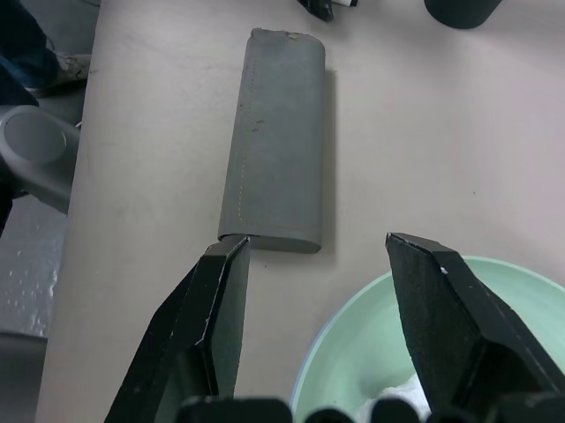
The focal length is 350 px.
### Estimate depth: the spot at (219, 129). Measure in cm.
about 23.2 cm

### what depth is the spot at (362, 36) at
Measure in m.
about 0.271 m

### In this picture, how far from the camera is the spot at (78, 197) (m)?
about 0.205 m

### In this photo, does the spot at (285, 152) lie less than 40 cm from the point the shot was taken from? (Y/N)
Y

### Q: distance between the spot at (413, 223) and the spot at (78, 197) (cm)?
about 20.6 cm

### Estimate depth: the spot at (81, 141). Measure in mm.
about 219 mm

